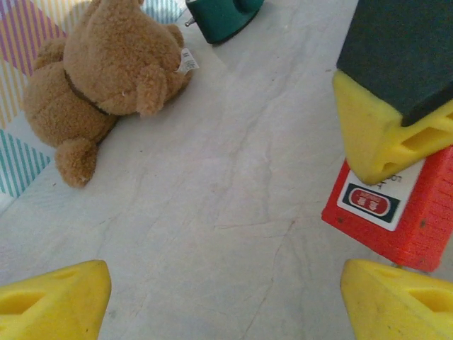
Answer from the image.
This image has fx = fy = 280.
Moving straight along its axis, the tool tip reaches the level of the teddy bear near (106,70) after 23.1 cm.
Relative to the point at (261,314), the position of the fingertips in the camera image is higher.
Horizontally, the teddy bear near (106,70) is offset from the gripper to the left.
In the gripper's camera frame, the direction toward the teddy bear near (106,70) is up.
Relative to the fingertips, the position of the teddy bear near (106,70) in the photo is higher.
